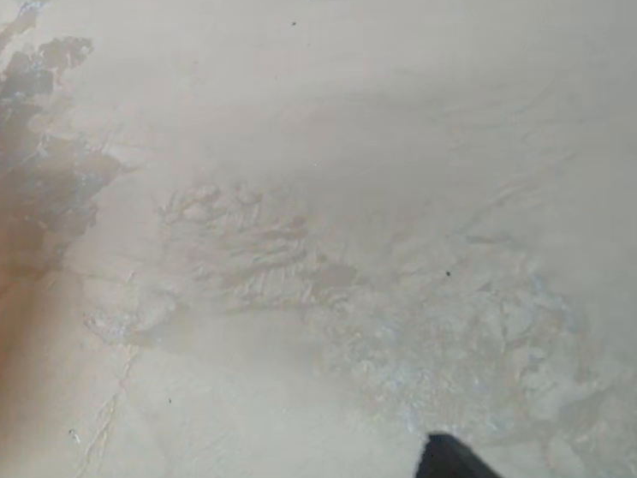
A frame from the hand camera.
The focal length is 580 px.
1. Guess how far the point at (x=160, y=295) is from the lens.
27cm.
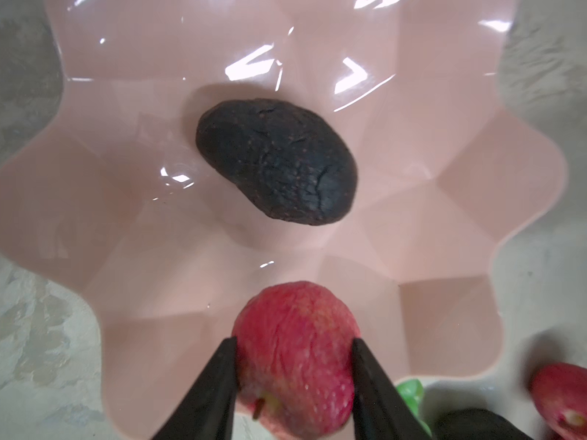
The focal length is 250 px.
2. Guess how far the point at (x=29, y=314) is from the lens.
16cm.
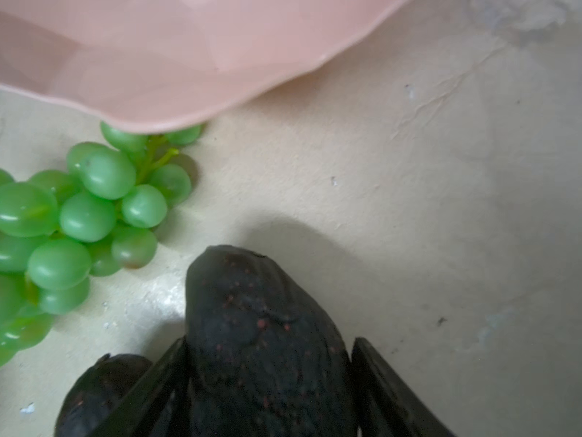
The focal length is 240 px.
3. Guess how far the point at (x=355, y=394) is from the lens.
8cm.
